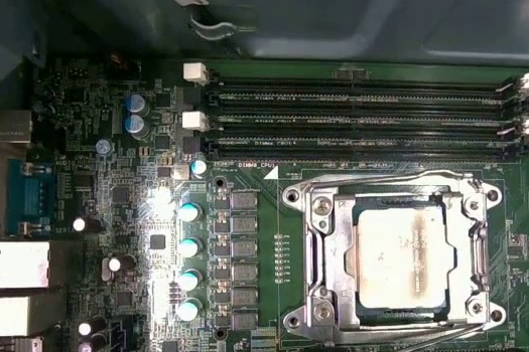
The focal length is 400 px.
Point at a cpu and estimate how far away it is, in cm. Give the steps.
Pixel: (402, 257)
Edges: (404, 207), (404, 309)
Apparent size = 309 - 207 = 102 px
Actual size: about 4.5 cm
Distance from the camera = focal length * actual size / apparent size = 400 * 4.5 / 102 = 17.6 cm
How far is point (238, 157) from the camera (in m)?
0.180
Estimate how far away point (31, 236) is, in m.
0.169
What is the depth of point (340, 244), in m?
0.177
